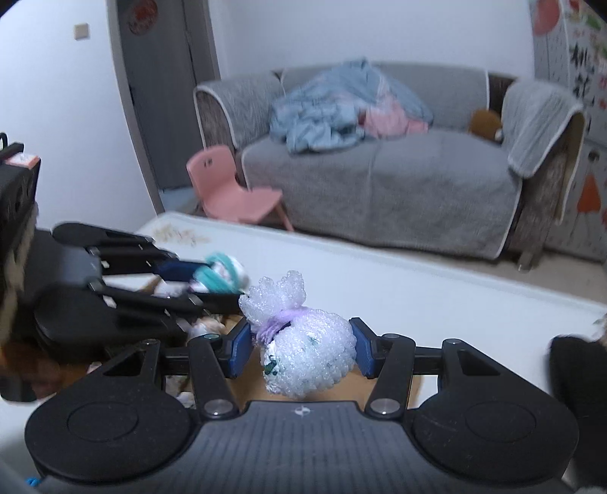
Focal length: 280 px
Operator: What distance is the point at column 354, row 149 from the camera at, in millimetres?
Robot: 1056 mm
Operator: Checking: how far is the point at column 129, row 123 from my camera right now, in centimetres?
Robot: 116.4 cm
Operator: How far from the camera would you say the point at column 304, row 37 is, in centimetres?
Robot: 133.3 cm
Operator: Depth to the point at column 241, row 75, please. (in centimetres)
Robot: 125.9 cm
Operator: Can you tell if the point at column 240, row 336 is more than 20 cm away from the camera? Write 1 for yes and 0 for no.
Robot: 0
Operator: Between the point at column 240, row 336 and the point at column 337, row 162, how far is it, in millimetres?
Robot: 1021 mm
